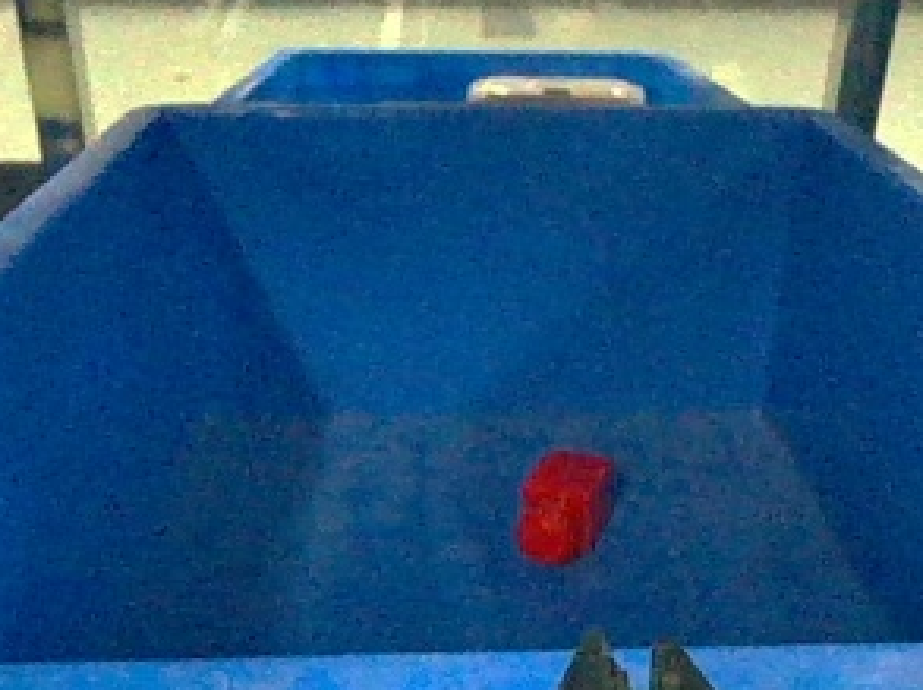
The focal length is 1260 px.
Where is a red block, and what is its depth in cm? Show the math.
Pixel: (568, 505)
Edges: (557, 565), (574, 452)
Apparent size = √((574 − 557)² + (565 − 452)²) = 114 px
Actual size ≈ 5.3 cm
Distance from the camera = focal length × actual size ÷ apparent size = 1260 × 5.3 ÷ 114 = 58.6 cm
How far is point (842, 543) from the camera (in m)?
0.574
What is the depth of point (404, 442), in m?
0.665
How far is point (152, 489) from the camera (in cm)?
55.6
